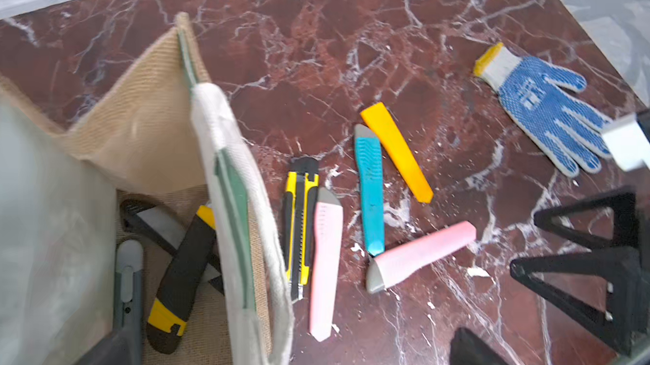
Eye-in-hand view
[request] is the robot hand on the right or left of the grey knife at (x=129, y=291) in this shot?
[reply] Right
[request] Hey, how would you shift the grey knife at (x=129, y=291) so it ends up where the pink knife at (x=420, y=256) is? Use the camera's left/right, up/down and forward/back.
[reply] Right 12.7 inches, up 0.9 inches, forward 1.9 inches
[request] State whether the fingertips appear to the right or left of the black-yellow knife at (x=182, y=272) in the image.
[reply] Right
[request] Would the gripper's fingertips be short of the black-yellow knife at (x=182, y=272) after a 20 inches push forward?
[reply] No
